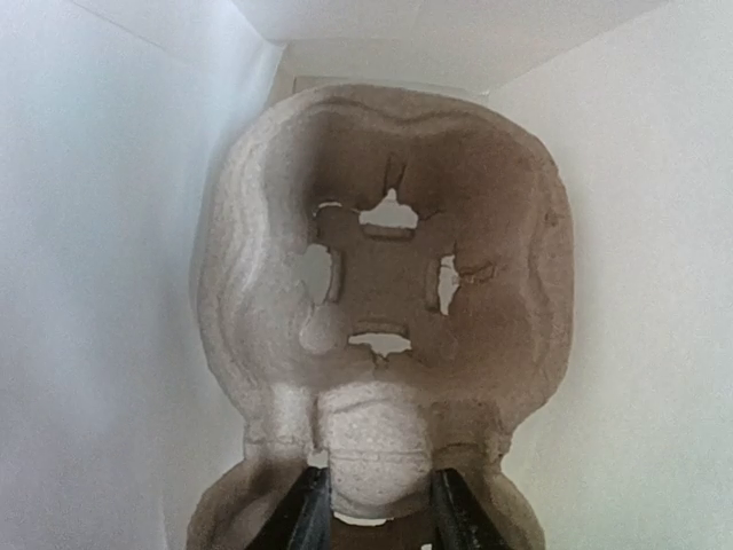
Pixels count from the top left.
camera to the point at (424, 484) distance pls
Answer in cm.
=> Maybe 8.2 centimetres.
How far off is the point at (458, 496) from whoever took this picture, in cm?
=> 7.5 centimetres from the camera.
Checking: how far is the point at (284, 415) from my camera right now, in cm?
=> Looks like 8.4 centimetres.
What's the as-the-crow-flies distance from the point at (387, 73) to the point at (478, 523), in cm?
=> Around 20.8 centimetres.
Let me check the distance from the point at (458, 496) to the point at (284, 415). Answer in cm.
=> They're about 4.3 centimetres apart.
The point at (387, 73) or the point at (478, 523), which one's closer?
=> Going with the point at (478, 523).
